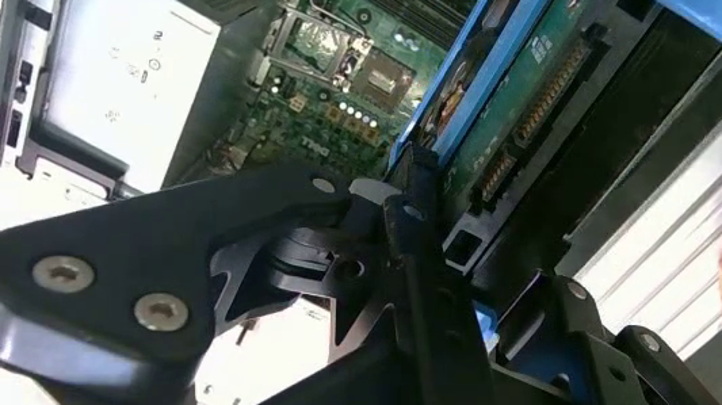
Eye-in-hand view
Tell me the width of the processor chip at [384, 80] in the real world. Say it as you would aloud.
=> four centimetres
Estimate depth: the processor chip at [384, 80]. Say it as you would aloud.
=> forty-four centimetres
